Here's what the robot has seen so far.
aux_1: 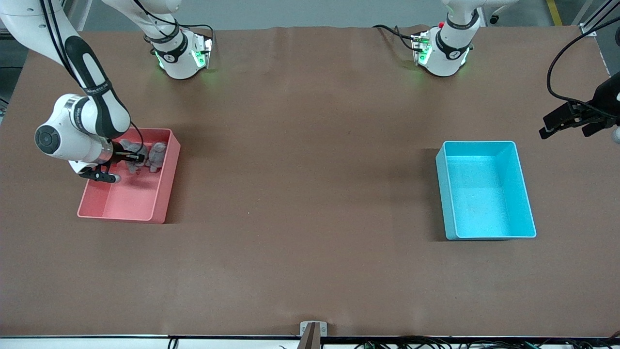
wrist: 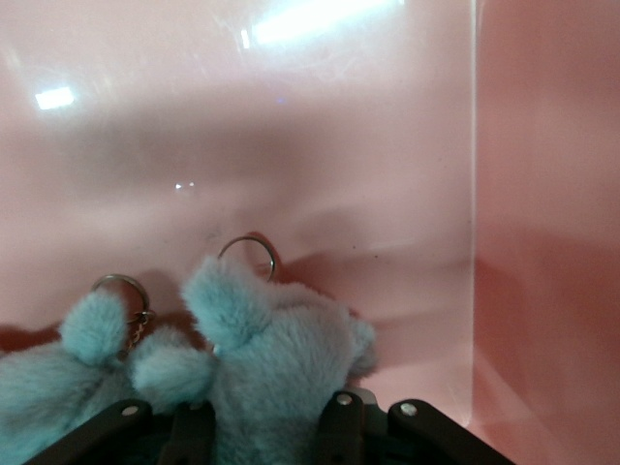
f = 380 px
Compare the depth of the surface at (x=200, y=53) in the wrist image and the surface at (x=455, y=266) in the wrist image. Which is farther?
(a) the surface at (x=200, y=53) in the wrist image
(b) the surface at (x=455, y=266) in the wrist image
b
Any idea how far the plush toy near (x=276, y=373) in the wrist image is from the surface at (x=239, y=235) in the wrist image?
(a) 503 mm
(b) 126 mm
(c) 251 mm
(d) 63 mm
d
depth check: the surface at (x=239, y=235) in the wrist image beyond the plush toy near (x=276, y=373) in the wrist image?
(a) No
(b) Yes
b
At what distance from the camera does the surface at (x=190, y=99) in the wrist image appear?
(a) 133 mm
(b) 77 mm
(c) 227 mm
a
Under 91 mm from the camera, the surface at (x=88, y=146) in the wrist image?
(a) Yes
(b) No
b
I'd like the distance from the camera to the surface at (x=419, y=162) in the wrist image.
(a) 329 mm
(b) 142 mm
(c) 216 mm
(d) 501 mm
b
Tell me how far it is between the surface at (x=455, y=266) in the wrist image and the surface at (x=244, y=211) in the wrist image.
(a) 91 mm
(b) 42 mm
a
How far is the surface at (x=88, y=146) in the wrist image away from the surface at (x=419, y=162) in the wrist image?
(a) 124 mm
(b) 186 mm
a
